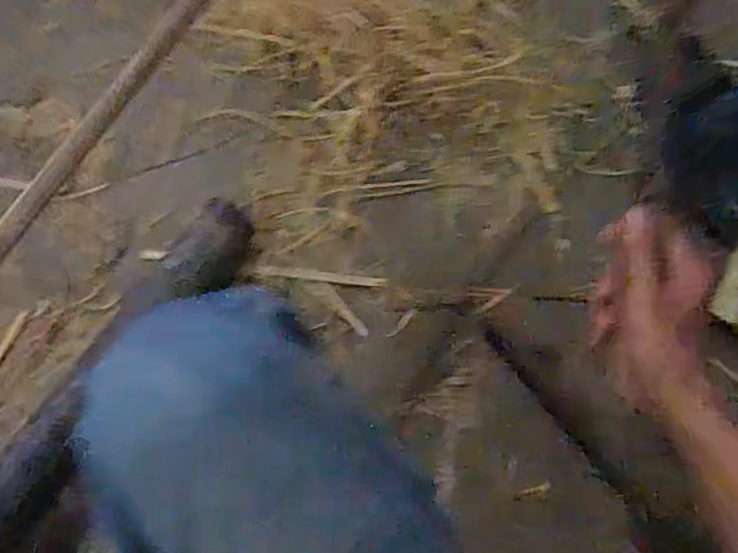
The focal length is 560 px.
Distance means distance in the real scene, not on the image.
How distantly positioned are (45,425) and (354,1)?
56.7cm

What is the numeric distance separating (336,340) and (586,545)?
30.8 cm

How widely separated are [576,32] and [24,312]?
2.374 feet

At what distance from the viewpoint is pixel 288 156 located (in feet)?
2.231

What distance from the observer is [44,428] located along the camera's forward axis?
0.528m

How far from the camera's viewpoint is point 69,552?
51.4 centimetres

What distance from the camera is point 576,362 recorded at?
0.612 m

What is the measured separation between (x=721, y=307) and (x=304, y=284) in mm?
482

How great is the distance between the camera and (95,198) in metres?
0.635

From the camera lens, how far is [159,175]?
0.655 m

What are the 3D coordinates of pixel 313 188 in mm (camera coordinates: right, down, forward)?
(-68, -108, 678)

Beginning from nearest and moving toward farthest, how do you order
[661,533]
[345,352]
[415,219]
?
[661,533], [345,352], [415,219]

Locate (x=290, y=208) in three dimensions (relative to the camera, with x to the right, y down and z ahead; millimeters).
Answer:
(-94, -81, 667)

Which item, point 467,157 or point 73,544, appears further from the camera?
point 467,157

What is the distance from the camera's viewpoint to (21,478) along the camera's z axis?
1.669ft

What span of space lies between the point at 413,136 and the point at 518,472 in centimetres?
39.8

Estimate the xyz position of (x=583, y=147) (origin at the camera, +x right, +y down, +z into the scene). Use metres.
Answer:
(0.256, -0.155, 0.700)

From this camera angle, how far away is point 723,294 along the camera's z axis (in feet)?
2.243

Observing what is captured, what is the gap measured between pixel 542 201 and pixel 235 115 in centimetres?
38.7

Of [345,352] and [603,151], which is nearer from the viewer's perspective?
[345,352]

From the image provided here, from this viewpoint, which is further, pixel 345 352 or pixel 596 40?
pixel 596 40

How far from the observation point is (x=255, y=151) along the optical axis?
67.7cm

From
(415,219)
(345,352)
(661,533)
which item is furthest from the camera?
(415,219)
